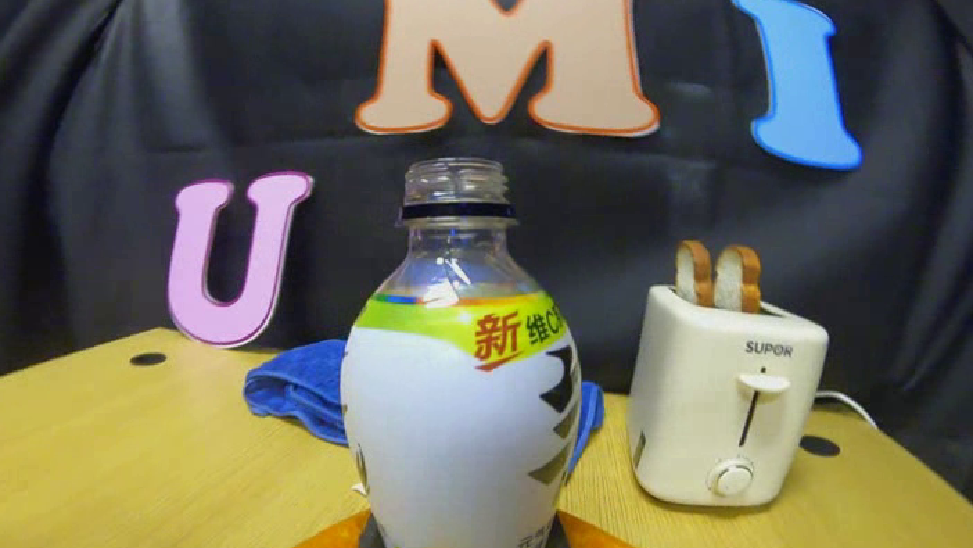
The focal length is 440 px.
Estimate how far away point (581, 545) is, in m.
0.113
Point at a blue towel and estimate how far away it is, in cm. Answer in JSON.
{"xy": [295, 380], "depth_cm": 44.6}
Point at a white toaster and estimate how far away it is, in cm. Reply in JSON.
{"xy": [726, 373], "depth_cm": 27.7}
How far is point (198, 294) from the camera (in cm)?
63.6
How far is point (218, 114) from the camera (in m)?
0.554
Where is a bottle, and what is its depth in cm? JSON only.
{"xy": [462, 371], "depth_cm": 8.7}
